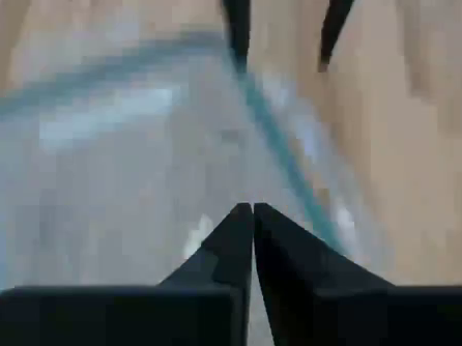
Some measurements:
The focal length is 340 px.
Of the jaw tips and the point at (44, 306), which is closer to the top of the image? the jaw tips
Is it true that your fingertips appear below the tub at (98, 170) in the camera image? yes
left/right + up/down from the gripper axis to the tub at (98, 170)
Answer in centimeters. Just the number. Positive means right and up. [-10.2, -3.3]
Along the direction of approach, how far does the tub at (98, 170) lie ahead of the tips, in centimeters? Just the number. 12.9
